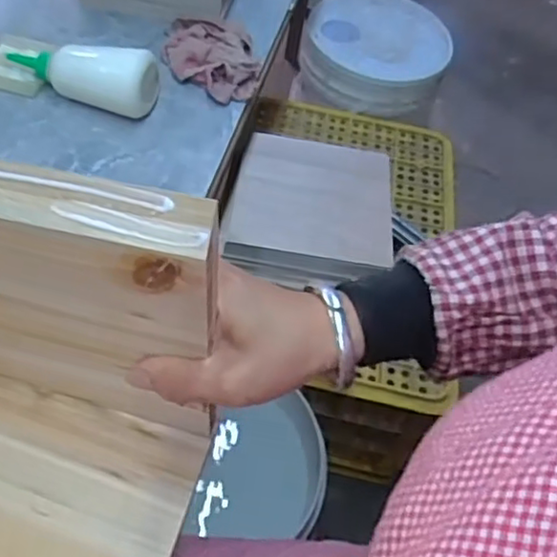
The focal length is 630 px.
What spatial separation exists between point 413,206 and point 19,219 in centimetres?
95.9

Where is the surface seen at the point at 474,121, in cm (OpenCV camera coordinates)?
(54.1, -43.8, 174.7)

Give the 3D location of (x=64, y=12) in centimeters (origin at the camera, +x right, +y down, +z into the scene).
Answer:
(-25.3, -31.4, 70.0)

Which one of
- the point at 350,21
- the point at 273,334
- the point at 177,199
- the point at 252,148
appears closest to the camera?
the point at 177,199

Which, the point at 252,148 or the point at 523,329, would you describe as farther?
the point at 252,148

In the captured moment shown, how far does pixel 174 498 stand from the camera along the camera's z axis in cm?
40.7

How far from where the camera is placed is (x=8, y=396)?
425 mm

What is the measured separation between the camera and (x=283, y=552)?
1.768 ft

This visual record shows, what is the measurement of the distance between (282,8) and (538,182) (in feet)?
3.663

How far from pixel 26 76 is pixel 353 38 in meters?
0.884

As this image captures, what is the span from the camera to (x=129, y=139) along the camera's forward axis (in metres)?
0.595

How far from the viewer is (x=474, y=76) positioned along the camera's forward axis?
1822 mm

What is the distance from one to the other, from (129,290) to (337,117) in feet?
3.390

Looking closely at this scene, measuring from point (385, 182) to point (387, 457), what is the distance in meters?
0.513

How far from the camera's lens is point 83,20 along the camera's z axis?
0.700m

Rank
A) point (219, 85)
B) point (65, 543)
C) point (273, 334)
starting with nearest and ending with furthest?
point (273, 334)
point (65, 543)
point (219, 85)

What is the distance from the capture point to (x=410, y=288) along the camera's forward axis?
1.170ft

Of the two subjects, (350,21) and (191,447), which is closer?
(191,447)

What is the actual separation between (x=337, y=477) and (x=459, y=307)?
89.6 cm

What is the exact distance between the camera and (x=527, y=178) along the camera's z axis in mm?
1668

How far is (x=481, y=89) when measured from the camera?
180.6cm

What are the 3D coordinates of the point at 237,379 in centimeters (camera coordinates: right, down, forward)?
(-2.1, 5.0, 32.9)

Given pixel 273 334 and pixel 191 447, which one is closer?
pixel 273 334
